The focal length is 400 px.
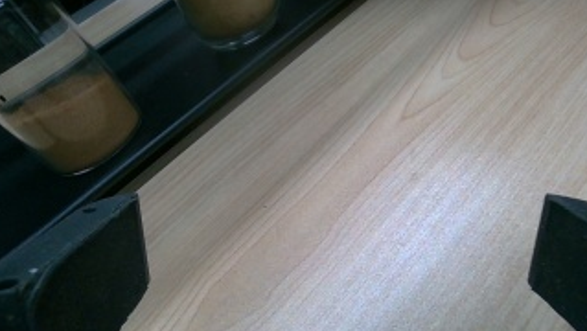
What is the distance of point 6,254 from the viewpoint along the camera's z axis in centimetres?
15.6

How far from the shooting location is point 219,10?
0.687 ft

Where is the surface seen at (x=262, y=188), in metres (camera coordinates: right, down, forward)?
(-0.012, 0.009, 0.156)

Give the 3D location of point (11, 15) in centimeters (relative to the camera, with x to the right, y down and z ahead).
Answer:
(-10.3, -5.5, 14.8)

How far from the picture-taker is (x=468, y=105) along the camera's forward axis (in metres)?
0.153

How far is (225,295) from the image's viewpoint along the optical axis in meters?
0.125

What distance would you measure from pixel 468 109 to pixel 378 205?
55 mm

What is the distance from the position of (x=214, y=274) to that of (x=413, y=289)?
6.5 cm

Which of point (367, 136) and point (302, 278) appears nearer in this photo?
point (302, 278)

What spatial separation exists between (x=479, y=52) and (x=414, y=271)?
0.112m

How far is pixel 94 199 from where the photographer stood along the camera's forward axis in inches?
6.64

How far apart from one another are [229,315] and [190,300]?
16mm

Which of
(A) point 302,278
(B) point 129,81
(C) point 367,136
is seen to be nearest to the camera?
(A) point 302,278

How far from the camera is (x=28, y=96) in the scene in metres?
0.162

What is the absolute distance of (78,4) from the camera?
1649 mm

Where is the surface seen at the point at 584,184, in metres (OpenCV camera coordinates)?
(0.084, 0.006, 0.114)

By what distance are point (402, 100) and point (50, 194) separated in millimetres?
160

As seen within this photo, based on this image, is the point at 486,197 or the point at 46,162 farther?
the point at 46,162

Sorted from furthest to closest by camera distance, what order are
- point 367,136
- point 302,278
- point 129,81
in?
point 129,81
point 367,136
point 302,278

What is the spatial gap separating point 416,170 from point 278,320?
0.069 metres

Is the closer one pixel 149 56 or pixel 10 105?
pixel 10 105

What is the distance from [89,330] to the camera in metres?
0.068

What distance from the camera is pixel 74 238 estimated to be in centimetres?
6.9
